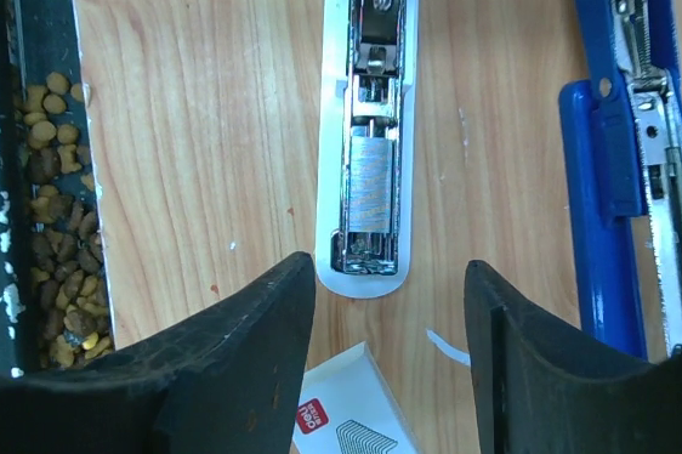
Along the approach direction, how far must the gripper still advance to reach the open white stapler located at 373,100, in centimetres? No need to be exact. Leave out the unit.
3
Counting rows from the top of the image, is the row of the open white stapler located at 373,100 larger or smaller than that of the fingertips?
smaller
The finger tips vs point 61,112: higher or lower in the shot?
lower
